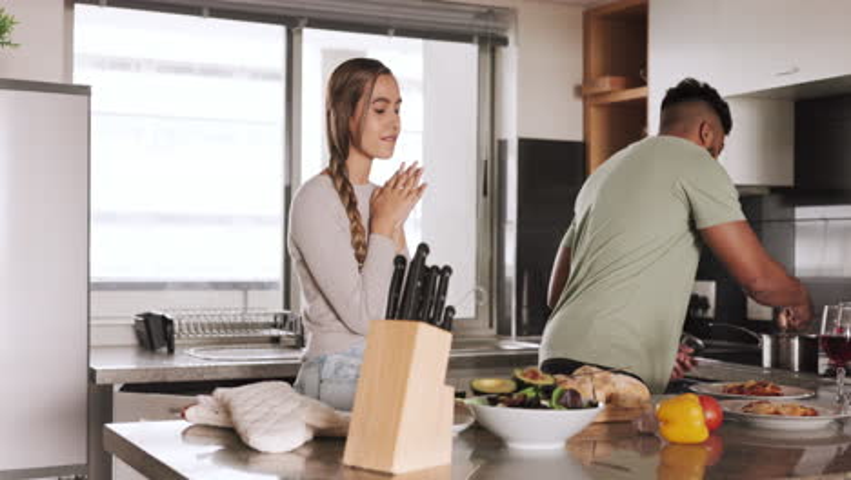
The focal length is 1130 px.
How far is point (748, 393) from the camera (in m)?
2.129
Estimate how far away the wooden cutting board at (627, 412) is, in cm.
190.8
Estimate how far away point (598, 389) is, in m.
1.910
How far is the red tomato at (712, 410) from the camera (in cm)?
177.4
